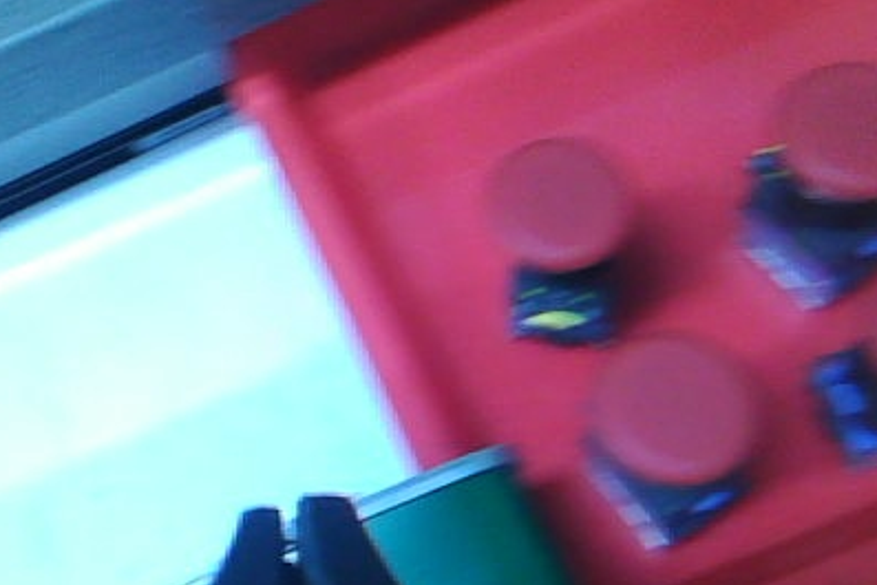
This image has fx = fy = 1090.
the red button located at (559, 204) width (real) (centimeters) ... 3.4
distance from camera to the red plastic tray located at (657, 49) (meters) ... 0.375
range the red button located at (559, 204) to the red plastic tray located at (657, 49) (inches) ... 4.9
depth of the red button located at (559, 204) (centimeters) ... 28.2
